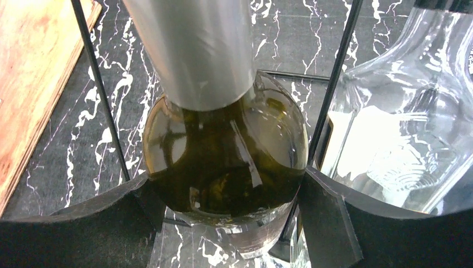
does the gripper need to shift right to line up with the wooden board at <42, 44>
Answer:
Nope.
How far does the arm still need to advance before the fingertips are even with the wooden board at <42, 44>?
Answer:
22.3 cm.
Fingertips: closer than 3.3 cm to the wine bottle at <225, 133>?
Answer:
Nope.
